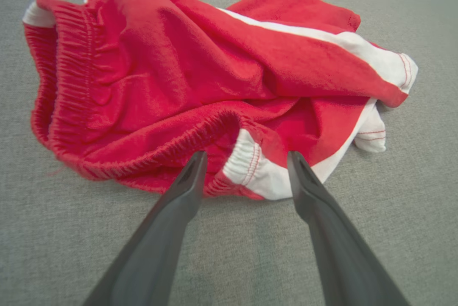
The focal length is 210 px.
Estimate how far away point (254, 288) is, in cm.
12.3
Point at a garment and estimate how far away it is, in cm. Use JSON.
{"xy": [207, 76], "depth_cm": 12.4}
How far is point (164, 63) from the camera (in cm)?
11.2
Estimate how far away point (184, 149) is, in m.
0.114
